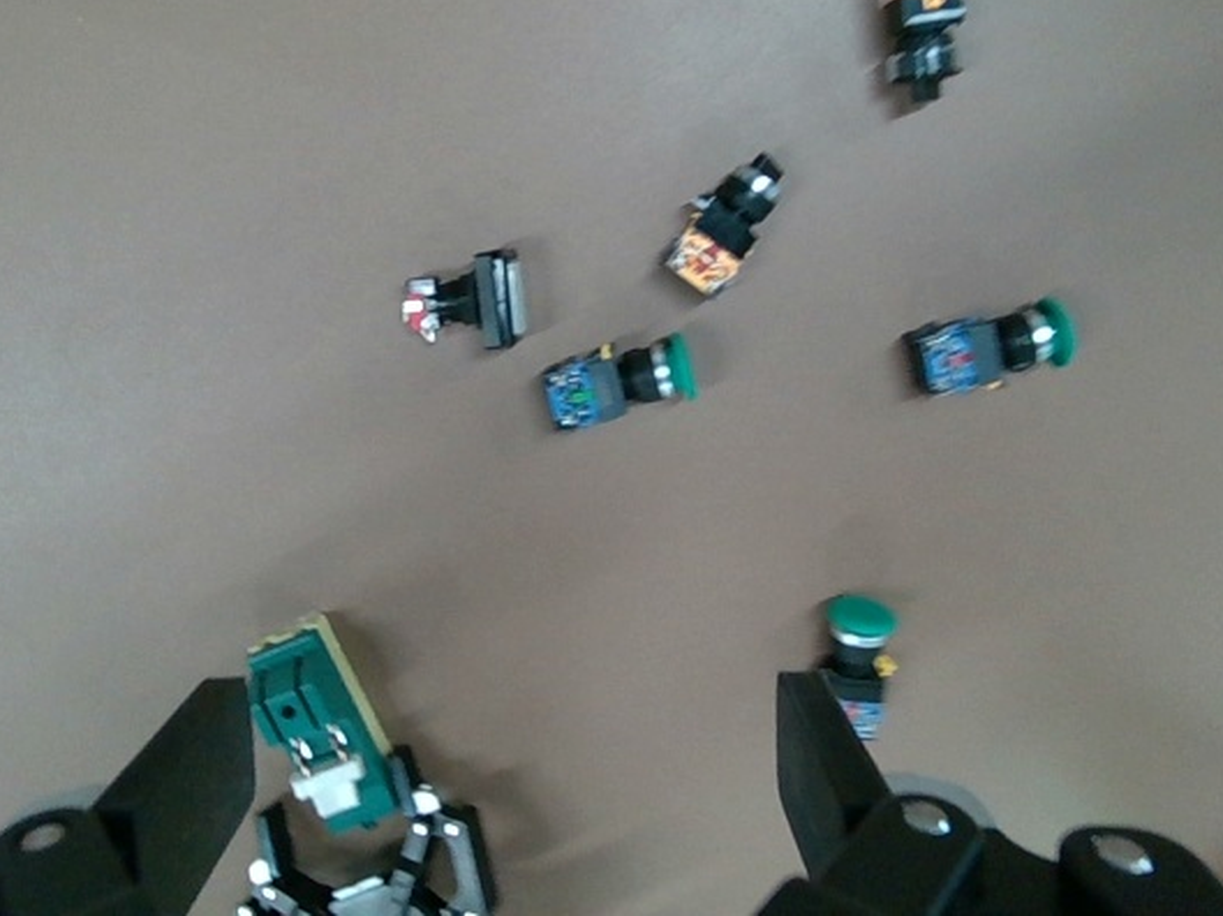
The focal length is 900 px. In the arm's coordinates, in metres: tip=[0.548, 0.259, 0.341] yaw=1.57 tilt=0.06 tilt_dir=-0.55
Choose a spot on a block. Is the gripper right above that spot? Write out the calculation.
Block: at (313, 720)
Spot straight below the gripper: (566, 379)
Error right in the picture ≈ -0.140 m
Error up in the picture ≈ -0.186 m
Picture right, in the arm's axes = (cos(yaw), sin(yaw)) = (cos(1.57), sin(1.57)) = (0.001, 1.000)
Picture up, in the arm's axes = (-sin(yaw), cos(yaw)) = (-1.000, 0.001)
Move = error right * picture right + error up * picture up = -0.140 * (0.001, 1.000) + (-0.186) * (-1.000, 0.001) = (0.186, -0.140) m
New position = tip + move = (0.548, 0.259) + (0.186, -0.140) = (0.734, 0.119) m
Distance to move = sqrt(0.186^2 + (-0.140)^2) = 0.233 m
Lined up (within 0.02 m)? 0.233 >= 0.02, so no
